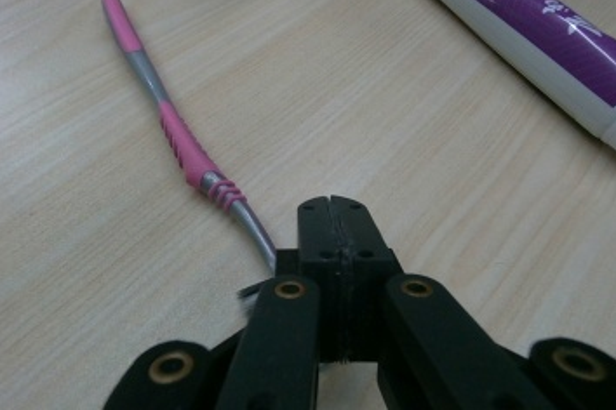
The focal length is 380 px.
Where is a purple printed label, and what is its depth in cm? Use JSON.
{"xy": [609, 68], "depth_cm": 14.4}
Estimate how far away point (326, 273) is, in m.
0.077
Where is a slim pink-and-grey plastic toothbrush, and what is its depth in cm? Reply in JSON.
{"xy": [206, 179], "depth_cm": 13.0}
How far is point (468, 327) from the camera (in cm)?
6.0
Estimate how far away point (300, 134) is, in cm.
15.0
